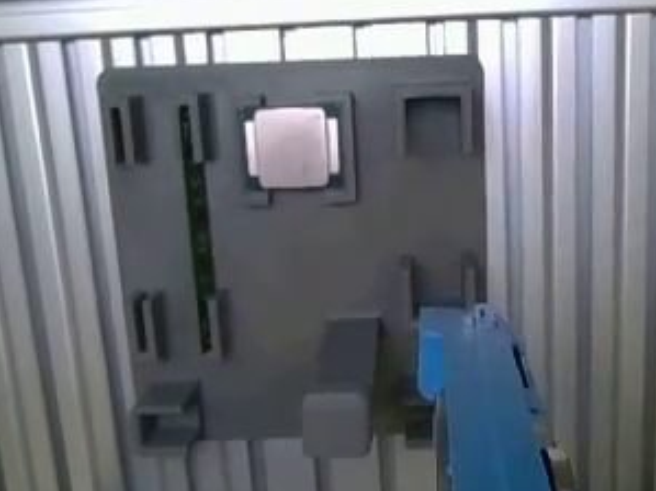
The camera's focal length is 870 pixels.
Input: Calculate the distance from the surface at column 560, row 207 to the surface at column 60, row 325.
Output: The distance of the surface at column 560, row 207 from the surface at column 60, row 325 is about 29.2 cm.
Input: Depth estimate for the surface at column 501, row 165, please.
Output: From the lens, the surface at column 501, row 165 is about 48.2 cm away.
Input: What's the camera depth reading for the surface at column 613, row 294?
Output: The depth of the surface at column 613, row 294 is 49.1 cm.
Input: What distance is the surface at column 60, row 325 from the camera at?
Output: The surface at column 60, row 325 is at a depth of 50.8 cm.
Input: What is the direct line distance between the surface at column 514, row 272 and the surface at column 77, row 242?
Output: The distance of the surface at column 514, row 272 from the surface at column 77, row 242 is about 24.7 cm.
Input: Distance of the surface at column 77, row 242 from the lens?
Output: Measured from the camera, the surface at column 77, row 242 is 49.9 cm away.
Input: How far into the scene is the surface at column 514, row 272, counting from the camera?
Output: From where the picture was taken, the surface at column 514, row 272 is about 49.4 cm away.
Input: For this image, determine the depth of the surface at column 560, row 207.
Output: In this image, the depth of the surface at column 560, row 207 is roughly 48.3 cm.
